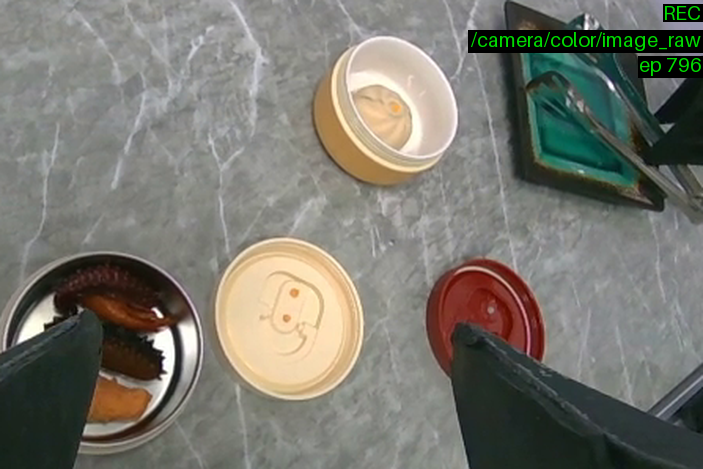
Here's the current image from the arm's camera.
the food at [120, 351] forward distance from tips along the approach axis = 10.7cm
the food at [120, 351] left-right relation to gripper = left
